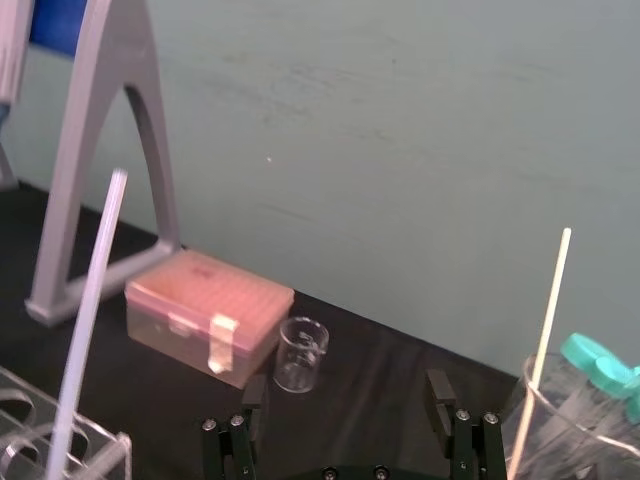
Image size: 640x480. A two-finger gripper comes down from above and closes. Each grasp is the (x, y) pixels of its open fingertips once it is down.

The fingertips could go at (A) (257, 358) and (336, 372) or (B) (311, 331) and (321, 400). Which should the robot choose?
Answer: B

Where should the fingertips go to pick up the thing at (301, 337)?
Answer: [[267, 375], [333, 374]]

